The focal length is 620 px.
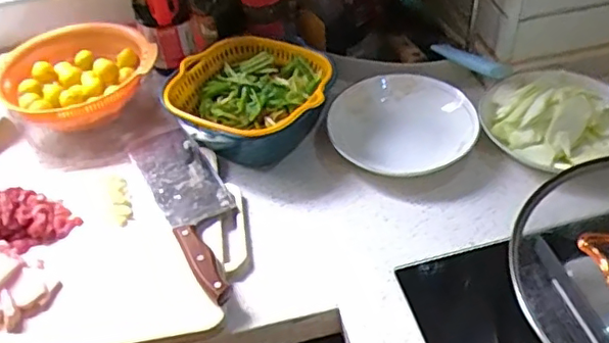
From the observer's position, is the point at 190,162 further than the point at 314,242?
Yes

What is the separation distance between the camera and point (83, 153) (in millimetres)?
869

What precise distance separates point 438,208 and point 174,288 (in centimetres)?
32.2

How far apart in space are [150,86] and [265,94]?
0.626 feet

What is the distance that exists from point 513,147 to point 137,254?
47.5 cm

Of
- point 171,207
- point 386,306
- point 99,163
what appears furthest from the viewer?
point 99,163

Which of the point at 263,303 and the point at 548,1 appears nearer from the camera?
the point at 263,303

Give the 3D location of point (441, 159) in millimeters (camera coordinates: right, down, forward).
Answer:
(169, -14, 768)

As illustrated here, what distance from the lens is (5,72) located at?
3.024ft

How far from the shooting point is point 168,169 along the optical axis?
31.63 inches

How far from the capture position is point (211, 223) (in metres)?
0.740

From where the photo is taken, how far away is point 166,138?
2.821ft

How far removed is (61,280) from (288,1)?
48.4 cm

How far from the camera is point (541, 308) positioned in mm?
571

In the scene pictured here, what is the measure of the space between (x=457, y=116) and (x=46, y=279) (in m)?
0.525

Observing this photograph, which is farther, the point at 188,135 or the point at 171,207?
the point at 188,135

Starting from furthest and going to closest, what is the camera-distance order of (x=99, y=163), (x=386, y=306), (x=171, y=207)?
(x=99, y=163) > (x=171, y=207) > (x=386, y=306)

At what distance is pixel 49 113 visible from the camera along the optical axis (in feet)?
2.702

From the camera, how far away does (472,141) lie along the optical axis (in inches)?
30.34

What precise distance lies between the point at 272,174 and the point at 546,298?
371 millimetres

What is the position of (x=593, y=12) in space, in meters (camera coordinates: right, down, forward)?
(0.393, -0.216, 0.848)

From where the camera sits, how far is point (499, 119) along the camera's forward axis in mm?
803

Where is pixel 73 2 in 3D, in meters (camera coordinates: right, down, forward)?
(-0.344, -0.251, 0.926)
